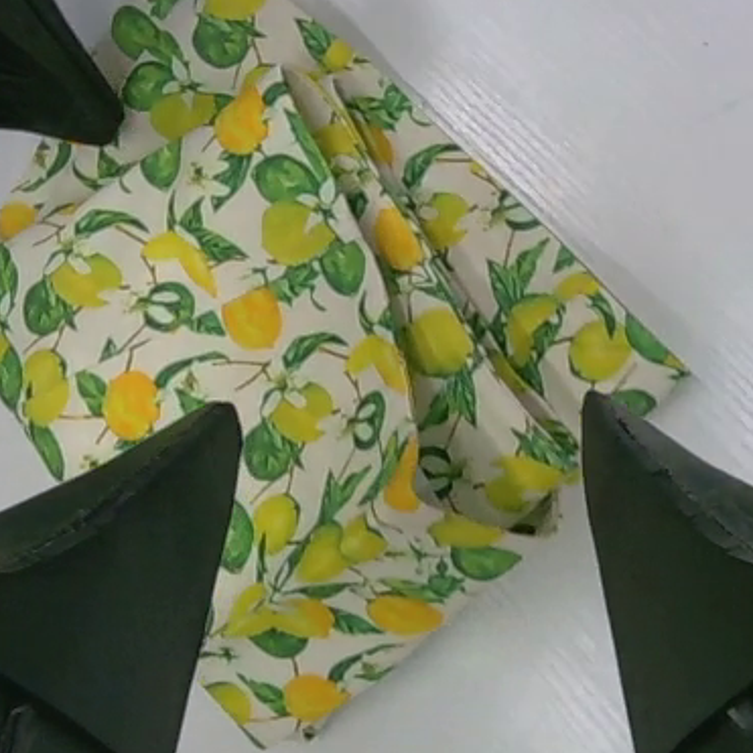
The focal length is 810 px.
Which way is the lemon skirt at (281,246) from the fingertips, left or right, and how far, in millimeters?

left 46

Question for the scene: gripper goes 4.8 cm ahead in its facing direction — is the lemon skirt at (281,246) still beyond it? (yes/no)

yes

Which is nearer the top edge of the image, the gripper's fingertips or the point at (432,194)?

the point at (432,194)

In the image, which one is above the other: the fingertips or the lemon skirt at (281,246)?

the lemon skirt at (281,246)

